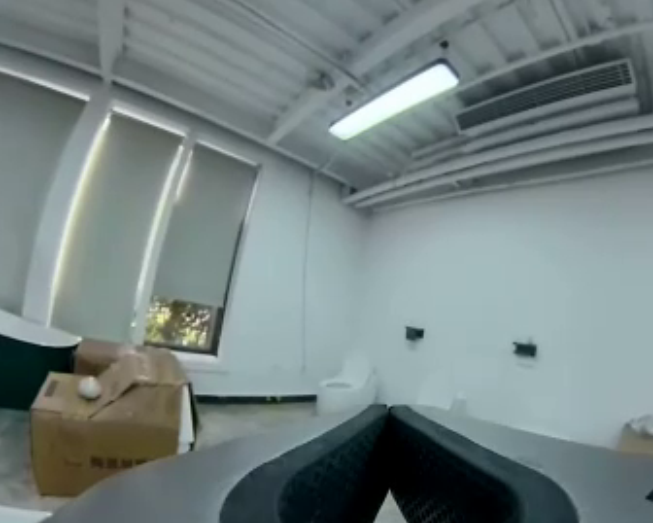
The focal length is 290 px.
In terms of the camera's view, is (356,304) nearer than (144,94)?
No

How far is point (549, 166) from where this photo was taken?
1.900 meters

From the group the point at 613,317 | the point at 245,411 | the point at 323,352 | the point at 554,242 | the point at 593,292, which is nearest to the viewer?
the point at 613,317

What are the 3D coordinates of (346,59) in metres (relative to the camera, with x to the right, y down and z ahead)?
(0.098, -1.396, 1.797)

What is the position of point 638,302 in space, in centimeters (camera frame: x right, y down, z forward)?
(200.3, 27.6, 125.7)

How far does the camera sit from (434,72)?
1.425 m

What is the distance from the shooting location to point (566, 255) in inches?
68.69

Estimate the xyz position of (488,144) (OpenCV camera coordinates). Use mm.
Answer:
(1228, -920, 1956)

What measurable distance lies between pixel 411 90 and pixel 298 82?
3.433ft

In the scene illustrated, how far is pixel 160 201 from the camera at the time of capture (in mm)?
2661

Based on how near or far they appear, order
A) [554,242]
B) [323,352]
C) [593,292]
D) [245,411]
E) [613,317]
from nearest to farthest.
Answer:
[613,317] < [593,292] < [554,242] < [245,411] < [323,352]

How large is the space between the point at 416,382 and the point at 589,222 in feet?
6.758

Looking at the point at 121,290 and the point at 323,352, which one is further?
the point at 323,352

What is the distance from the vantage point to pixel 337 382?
275.5 centimetres

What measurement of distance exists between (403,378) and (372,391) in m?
0.339

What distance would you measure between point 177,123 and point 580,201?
144.15 inches

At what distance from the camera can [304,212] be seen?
3386 mm

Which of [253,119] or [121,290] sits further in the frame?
[253,119]

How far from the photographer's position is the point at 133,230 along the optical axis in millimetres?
2532

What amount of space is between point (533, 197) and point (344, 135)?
168.3 centimetres

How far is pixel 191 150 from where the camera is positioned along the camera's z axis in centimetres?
279.2

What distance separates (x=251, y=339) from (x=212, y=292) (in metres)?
0.608

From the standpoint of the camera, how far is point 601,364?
1.377 m
